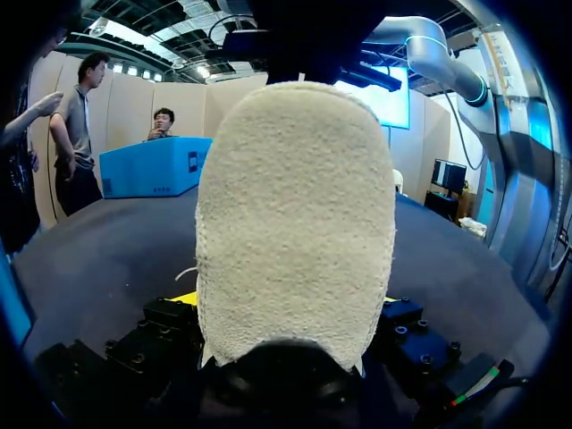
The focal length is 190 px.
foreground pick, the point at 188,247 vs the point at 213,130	The point at 188,247
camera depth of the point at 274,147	2 inches
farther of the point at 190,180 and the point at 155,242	The point at 190,180
